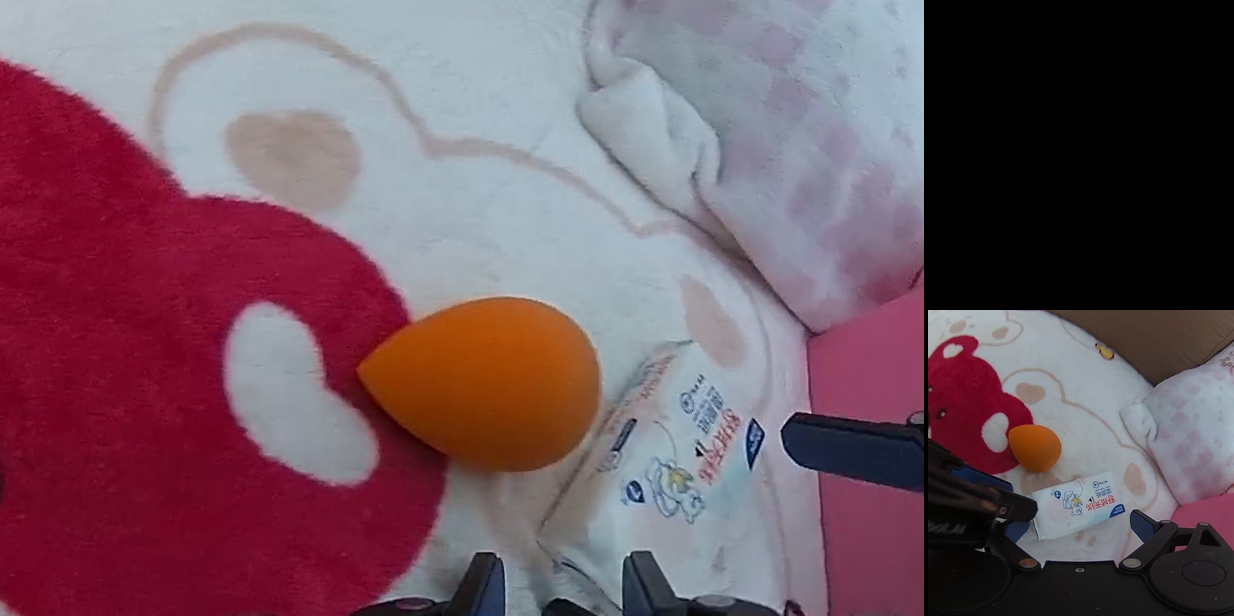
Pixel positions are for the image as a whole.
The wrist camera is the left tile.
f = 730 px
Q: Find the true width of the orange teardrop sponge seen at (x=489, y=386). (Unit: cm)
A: about 4.4 cm
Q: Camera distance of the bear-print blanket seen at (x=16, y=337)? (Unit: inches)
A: about 4.1 in
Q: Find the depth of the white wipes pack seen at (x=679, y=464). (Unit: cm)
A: about 19.9 cm
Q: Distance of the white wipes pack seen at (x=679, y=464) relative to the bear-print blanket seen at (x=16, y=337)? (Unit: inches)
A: about 6.5 in
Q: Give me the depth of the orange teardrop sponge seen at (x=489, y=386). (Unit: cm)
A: about 15.3 cm
